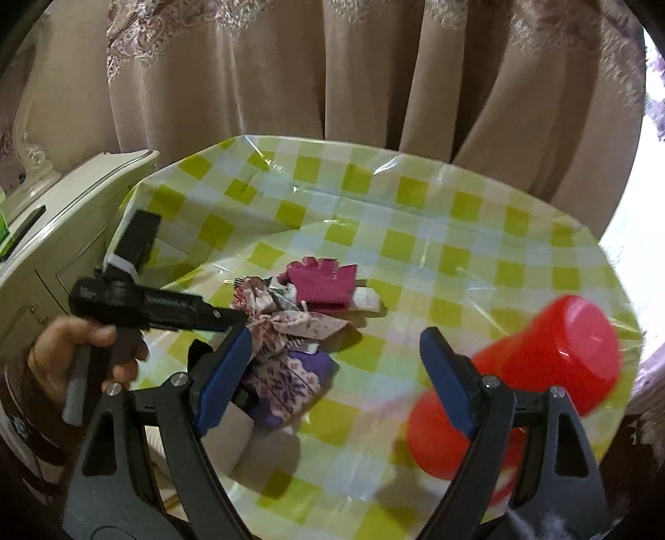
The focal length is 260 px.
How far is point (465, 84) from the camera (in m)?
0.314
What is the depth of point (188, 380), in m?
0.070
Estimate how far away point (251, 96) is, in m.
0.469
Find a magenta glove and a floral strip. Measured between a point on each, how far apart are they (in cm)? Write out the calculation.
Magenta glove: at (322, 282), depth ≈ 35.8 cm
Floral strip: at (290, 322), depth ≈ 29.5 cm
Offset across the image ≈ 5.5 cm
Depth offset = 35.8 - 29.5 = 6.3 cm
Distance = √(offset across the image² + depth offset²) = √(5.5² + 6.3²) = 8.4 cm
